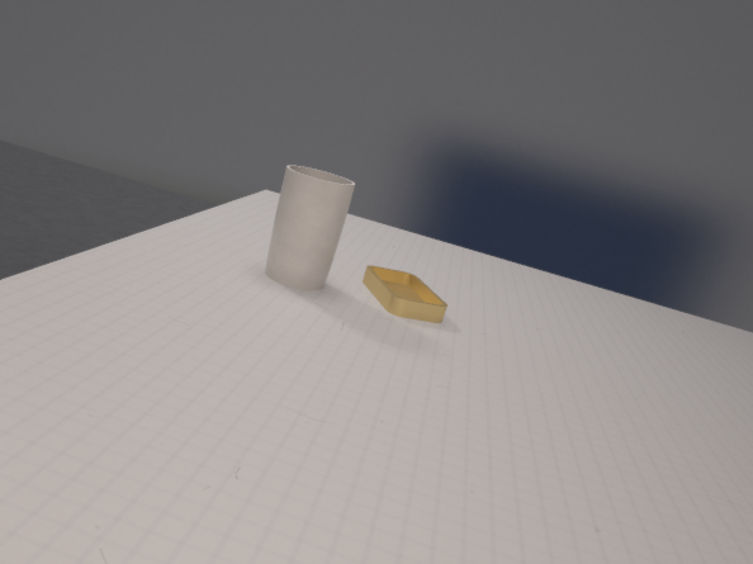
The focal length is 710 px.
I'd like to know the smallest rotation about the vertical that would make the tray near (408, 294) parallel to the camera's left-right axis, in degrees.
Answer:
73
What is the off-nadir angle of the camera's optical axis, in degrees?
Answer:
76
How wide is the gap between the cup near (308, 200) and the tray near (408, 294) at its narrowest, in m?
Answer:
0.05
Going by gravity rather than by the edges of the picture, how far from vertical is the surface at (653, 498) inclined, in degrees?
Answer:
90
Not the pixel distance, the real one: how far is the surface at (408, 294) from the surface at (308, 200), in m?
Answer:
0.15
